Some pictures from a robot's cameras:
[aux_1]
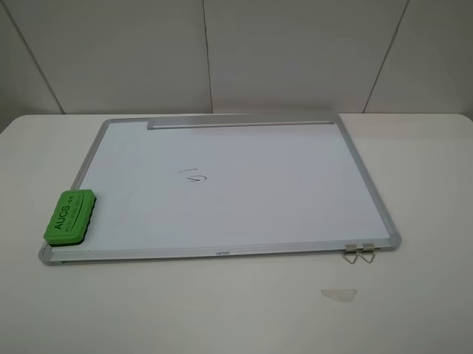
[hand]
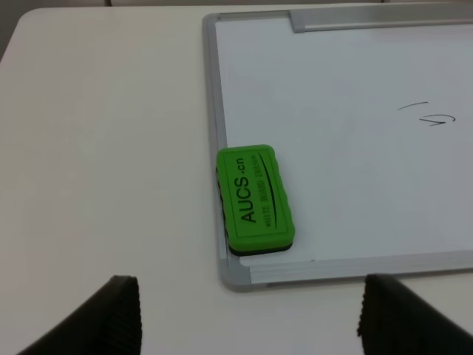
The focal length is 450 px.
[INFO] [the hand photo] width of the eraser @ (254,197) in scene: 2.3 inches
